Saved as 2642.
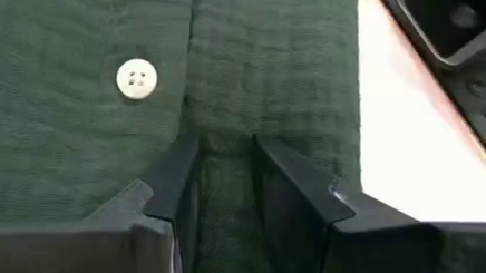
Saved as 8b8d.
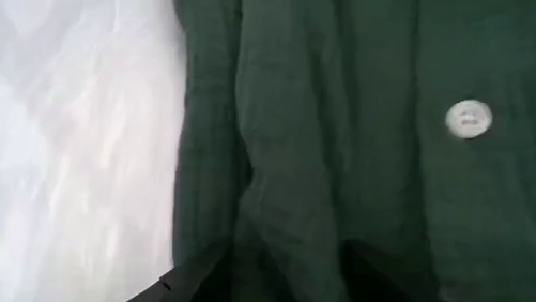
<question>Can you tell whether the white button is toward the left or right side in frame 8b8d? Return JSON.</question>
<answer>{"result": "right"}</answer>
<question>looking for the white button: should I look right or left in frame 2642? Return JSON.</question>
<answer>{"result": "left"}</answer>
